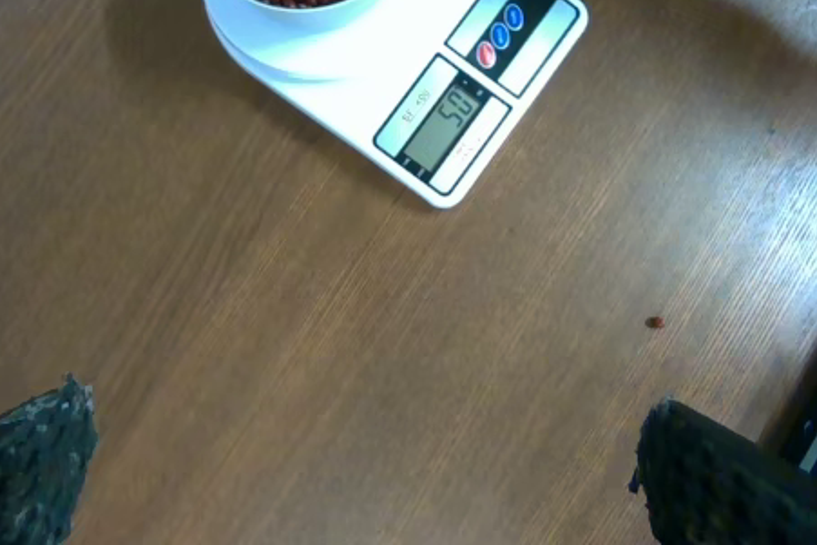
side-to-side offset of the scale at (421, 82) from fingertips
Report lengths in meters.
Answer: right: 0.026 m
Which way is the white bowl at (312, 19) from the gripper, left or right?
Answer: left
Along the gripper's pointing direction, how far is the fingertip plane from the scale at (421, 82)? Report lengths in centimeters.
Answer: 27.6 cm
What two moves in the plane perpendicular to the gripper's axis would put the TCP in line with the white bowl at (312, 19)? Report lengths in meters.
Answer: left: 0.033 m, then up: 0.032 m
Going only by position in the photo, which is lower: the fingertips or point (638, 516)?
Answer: point (638, 516)
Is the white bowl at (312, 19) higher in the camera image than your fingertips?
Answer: yes
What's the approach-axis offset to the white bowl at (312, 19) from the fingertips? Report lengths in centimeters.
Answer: 24.6 cm
